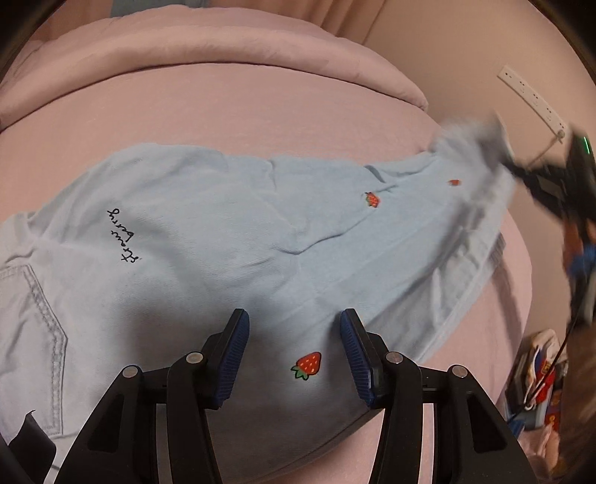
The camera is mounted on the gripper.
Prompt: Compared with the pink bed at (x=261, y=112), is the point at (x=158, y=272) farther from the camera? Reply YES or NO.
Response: NO

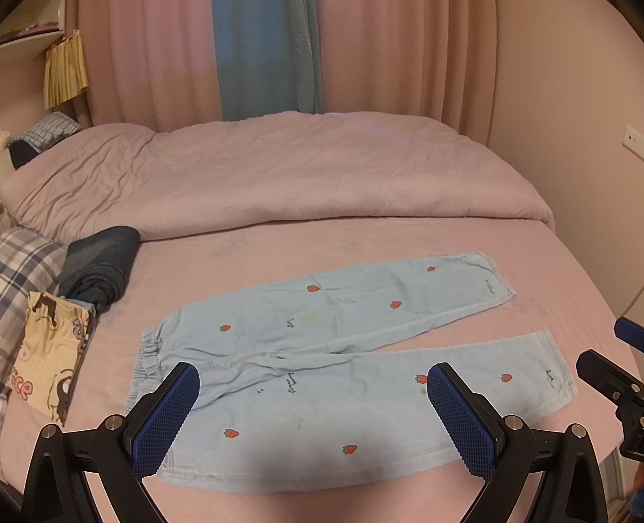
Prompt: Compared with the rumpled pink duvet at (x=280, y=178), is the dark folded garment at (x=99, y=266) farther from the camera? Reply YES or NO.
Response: NO

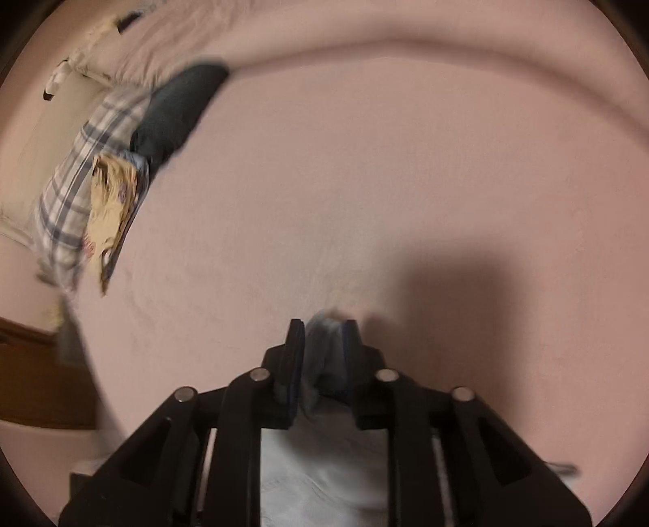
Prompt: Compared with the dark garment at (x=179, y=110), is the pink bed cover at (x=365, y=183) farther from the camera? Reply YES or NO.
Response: NO

